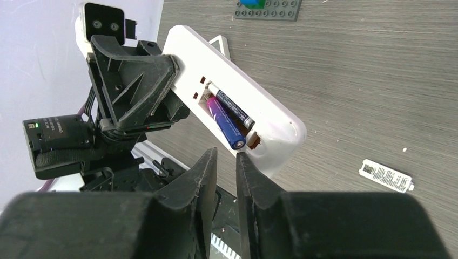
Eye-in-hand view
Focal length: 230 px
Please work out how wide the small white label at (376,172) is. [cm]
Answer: 2.4 cm.
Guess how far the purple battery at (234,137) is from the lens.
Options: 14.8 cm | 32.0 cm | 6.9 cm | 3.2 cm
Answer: 14.8 cm
